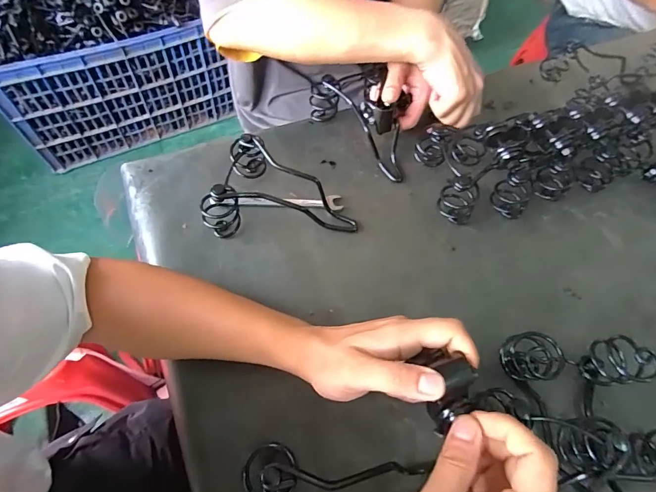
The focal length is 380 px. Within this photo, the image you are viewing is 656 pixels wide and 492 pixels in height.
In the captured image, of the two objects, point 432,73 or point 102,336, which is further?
point 432,73

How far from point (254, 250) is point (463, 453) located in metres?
0.299

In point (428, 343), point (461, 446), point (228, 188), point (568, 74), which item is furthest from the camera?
point (568, 74)

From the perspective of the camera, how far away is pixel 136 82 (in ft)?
3.993

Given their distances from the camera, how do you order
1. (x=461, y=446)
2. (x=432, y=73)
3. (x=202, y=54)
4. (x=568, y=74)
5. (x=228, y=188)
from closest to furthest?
(x=461, y=446)
(x=228, y=188)
(x=432, y=73)
(x=568, y=74)
(x=202, y=54)

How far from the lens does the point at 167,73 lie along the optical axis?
49.27 inches

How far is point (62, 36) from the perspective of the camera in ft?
3.654

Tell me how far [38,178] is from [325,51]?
1.365m

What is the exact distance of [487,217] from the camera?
0.503m

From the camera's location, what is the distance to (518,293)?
0.452 m

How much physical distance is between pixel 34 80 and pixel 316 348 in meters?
1.267

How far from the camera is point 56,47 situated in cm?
112.8

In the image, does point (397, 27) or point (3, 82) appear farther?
point (3, 82)

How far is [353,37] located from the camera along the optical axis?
0.435m

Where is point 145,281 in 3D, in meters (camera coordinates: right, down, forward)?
(-0.175, 0.034, 0.354)

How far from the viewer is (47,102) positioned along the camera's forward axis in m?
1.138

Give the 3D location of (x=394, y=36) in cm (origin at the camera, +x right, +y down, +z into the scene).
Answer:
(7.7, -24.4, 44.0)

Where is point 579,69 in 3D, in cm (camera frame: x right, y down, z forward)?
(41.1, -29.0, 62.7)

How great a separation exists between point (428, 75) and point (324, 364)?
38.4 cm

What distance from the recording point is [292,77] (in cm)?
68.4

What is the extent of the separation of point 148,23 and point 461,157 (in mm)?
1136

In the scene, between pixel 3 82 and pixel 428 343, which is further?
pixel 3 82

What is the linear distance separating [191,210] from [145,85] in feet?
3.370
